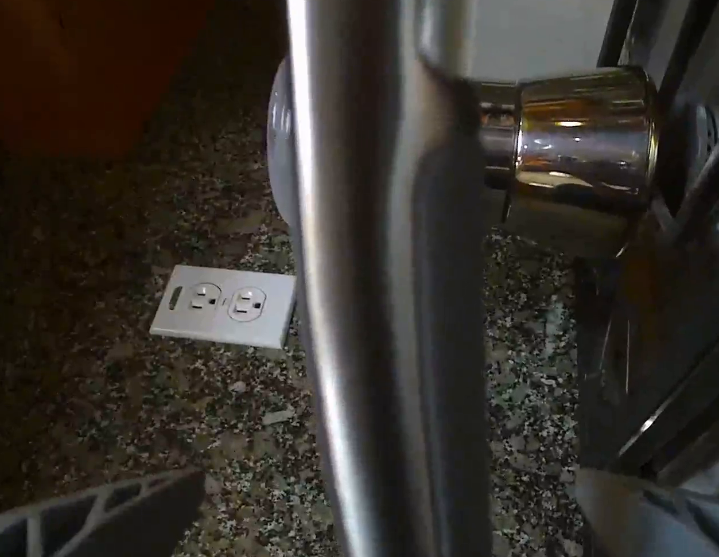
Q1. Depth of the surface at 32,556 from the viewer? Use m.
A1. Close to 0.069 meters.

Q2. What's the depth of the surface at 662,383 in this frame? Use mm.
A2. The depth is 208 millimeters.

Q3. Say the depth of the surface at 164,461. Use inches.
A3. The surface at 164,461 sits about 15.4 inches away.

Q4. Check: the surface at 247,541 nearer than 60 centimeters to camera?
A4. Yes

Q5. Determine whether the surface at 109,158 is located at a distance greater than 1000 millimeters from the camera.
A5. No

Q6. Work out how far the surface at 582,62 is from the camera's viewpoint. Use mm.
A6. 481 millimeters.

